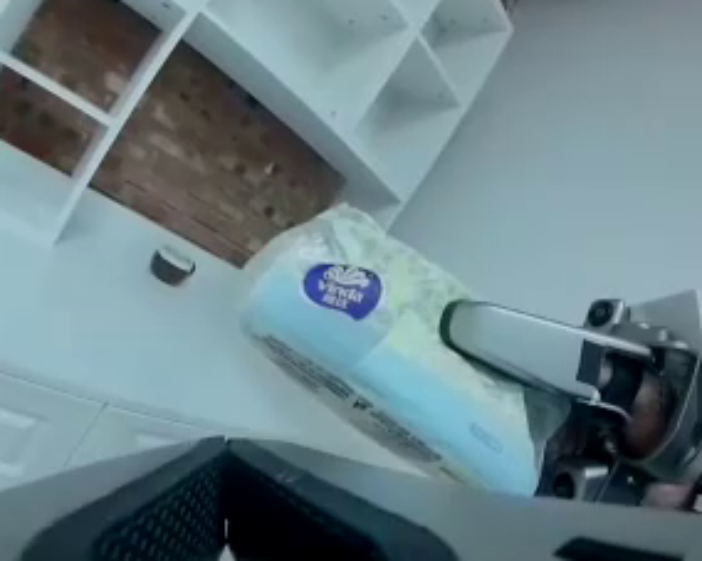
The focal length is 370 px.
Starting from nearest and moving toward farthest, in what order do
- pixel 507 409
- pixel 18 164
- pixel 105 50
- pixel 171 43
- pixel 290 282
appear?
pixel 290 282
pixel 507 409
pixel 171 43
pixel 18 164
pixel 105 50

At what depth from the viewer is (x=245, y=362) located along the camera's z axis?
754mm

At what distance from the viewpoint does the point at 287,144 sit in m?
1.116

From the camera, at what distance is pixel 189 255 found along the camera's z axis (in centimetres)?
94.3

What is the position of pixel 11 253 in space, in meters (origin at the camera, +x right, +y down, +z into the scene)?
(-0.511, -0.037, 0.415)

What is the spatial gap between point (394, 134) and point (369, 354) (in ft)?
3.592

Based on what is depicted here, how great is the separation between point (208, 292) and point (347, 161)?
0.512 m

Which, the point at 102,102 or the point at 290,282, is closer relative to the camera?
the point at 290,282

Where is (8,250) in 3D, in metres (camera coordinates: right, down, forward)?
(-0.517, -0.042, 0.414)

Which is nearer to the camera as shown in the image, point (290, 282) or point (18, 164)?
point (290, 282)

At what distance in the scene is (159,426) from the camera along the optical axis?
0.442m

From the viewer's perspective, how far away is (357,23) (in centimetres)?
90.1

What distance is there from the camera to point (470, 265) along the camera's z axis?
4.051ft

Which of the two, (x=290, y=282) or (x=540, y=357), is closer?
(x=290, y=282)

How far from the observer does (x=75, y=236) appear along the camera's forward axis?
0.612 m

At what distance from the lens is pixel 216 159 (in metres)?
0.984

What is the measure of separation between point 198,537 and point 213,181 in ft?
3.463

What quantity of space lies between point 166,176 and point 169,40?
466mm

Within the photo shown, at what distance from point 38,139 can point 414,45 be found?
38.19 inches

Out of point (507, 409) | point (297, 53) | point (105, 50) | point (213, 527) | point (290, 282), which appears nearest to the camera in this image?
point (213, 527)

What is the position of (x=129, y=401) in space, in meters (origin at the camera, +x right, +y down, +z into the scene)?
(-0.264, 0.158, 0.397)

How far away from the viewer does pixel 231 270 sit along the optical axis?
1074mm

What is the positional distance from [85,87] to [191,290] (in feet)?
1.882
